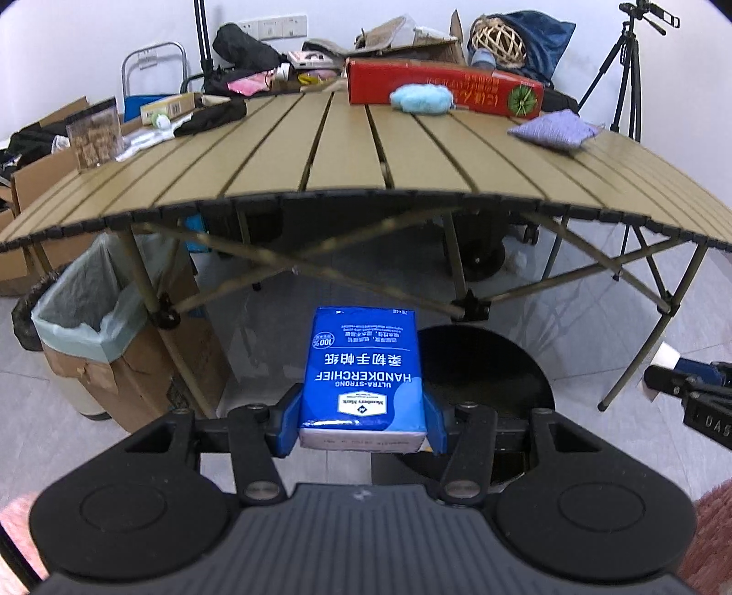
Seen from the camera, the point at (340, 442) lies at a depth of 126 mm.
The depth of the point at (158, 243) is 435 mm.
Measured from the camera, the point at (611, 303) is 865 mm away.
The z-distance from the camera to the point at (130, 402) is 429 mm.
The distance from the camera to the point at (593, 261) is 1032 mm.
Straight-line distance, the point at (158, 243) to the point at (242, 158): 255 mm.
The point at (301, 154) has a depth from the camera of 275 mm.
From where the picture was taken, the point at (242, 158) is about 275 mm away.
